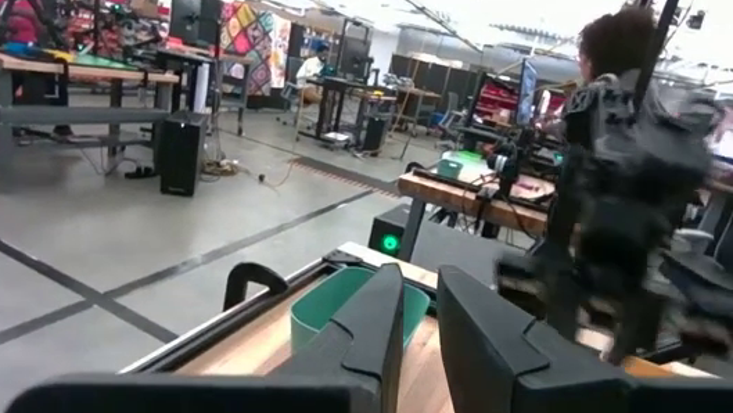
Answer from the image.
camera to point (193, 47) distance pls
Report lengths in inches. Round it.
184

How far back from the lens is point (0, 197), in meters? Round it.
2.97

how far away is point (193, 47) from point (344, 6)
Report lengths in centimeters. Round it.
223

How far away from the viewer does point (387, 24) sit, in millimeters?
5938

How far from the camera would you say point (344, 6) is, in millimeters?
5976

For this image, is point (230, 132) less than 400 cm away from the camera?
nope

